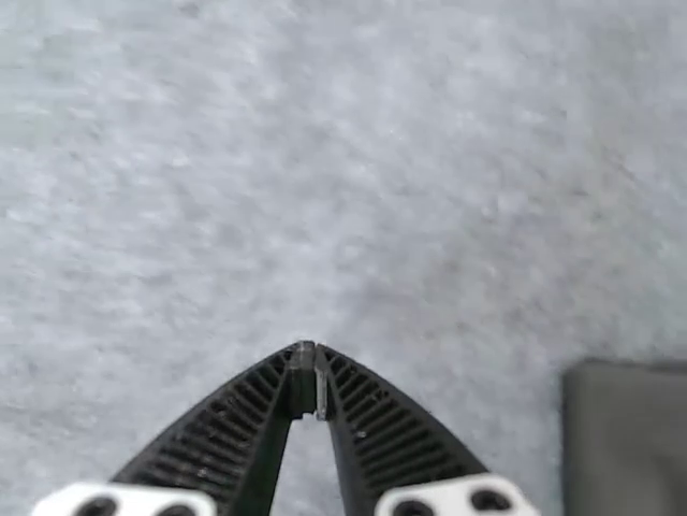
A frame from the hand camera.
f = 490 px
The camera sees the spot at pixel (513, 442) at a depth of 16.5 cm.
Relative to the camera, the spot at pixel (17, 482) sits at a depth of 16.1 cm.
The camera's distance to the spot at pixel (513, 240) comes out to 15.7 cm.
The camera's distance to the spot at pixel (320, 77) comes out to 15.0 cm.
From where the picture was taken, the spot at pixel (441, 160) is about 15.4 cm away.
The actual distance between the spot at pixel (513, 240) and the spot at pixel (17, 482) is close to 18.1 cm.
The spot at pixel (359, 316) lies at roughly 15.8 cm from the camera.
